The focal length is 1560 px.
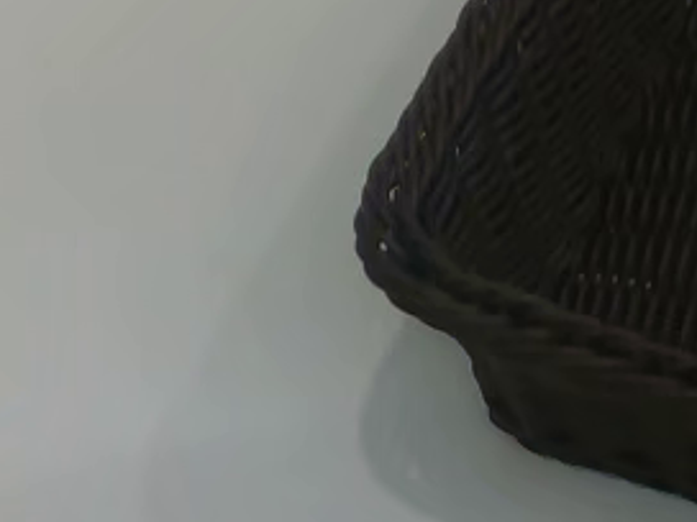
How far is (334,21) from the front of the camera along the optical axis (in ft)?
1.93

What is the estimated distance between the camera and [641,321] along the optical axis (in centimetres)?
47.8

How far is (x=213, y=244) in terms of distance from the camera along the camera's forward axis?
0.53 metres

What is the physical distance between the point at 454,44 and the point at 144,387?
0.15m

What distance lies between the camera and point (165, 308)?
0.52 m

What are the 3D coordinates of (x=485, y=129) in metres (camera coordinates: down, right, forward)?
(-0.037, 0.038, 0.438)

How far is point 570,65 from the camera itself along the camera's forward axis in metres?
0.48

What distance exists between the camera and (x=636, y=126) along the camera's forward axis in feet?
1.73

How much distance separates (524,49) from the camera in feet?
1.47

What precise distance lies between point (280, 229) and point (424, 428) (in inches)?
3.69

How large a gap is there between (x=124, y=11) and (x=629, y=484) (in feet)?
0.89

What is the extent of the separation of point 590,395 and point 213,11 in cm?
28.2

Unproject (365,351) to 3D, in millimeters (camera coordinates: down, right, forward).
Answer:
(29, 5, 500)

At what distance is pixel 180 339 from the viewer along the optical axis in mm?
512

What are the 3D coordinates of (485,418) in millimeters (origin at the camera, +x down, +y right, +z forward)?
(48, 42, 480)

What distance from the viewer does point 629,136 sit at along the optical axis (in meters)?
0.53

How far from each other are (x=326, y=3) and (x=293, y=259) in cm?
11.8

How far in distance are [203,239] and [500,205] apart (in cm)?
12.2
